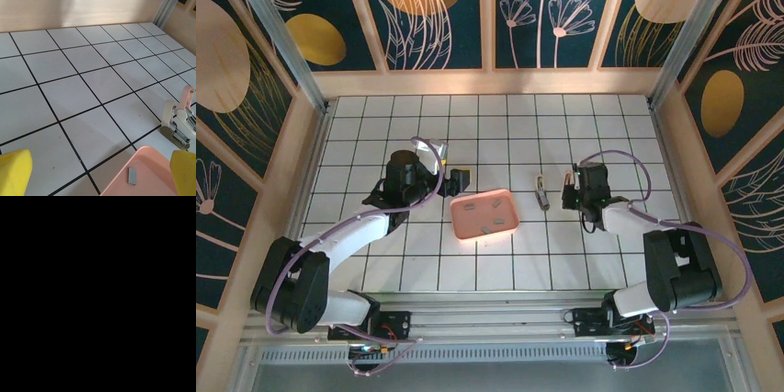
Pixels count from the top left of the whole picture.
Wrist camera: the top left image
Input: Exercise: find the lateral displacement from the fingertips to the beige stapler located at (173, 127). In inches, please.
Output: Right by 5.8 in.
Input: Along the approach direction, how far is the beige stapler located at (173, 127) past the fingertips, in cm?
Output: 19.8 cm.
